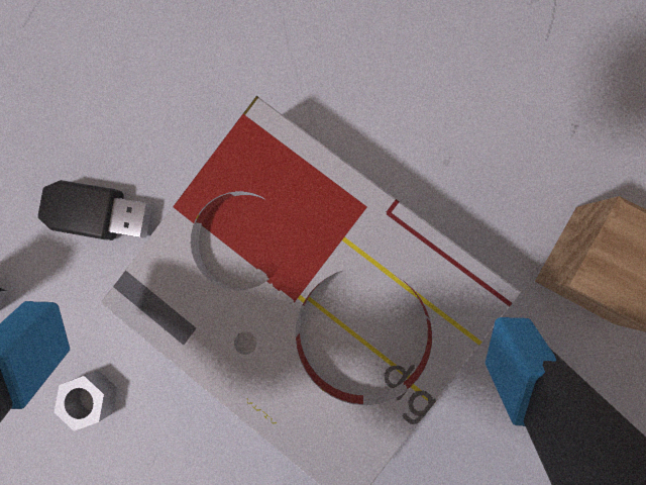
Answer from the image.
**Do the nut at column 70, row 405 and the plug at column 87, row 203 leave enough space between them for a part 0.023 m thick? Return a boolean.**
true

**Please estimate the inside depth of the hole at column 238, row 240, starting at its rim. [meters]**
~0.007 m

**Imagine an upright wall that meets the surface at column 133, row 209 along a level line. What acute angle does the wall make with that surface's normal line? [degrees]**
~0°

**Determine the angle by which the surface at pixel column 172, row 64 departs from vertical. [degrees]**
~90°

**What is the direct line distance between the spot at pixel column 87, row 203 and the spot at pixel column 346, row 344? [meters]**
~0.099 m

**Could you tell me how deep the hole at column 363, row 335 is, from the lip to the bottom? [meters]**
~0.010 m

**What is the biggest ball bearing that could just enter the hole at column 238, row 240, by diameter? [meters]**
~0.029 m

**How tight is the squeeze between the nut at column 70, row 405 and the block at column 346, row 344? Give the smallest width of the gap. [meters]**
~0.029 m

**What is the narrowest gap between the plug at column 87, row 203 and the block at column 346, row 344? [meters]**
~0.010 m

